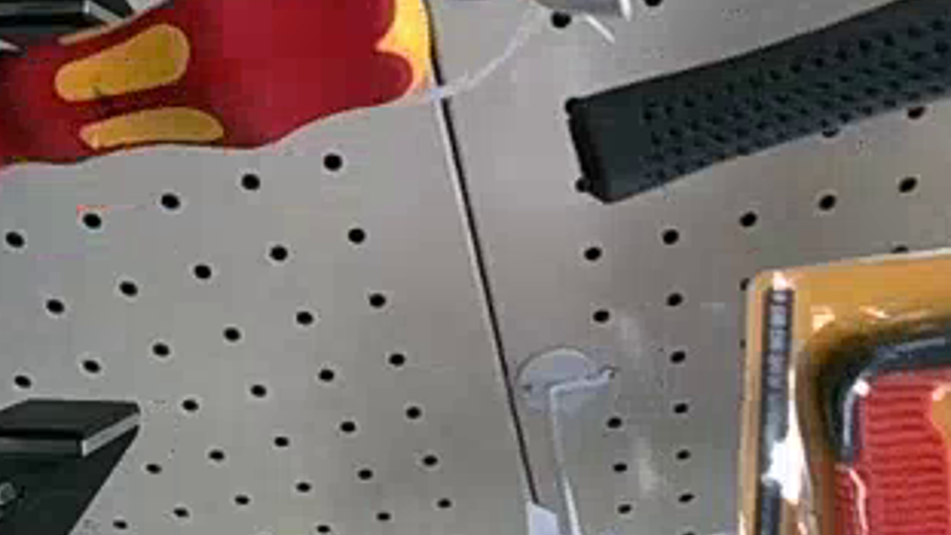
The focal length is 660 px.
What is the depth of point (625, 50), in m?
0.211
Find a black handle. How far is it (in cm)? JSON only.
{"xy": [821, 71], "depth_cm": 13.4}
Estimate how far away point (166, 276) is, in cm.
24.1
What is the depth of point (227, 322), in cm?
25.2
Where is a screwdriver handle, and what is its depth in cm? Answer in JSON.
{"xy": [304, 38], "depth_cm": 11.2}
